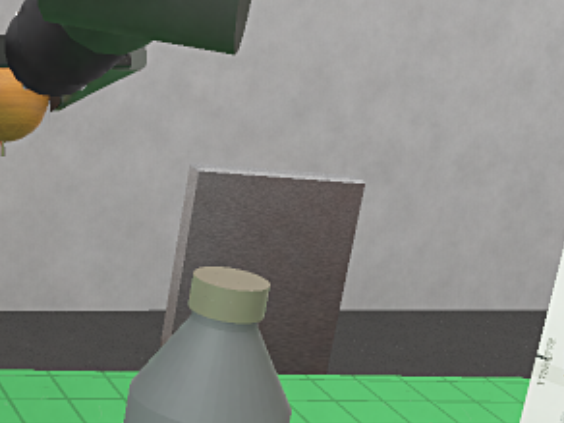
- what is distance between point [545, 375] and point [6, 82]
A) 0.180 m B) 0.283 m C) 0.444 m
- C
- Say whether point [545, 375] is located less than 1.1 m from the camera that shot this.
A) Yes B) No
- A
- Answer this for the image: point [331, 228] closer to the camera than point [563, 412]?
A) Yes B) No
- B
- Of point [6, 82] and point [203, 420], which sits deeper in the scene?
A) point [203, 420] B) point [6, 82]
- B
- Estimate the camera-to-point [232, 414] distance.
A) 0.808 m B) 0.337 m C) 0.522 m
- C
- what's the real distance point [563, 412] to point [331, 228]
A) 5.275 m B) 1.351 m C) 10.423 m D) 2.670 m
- B
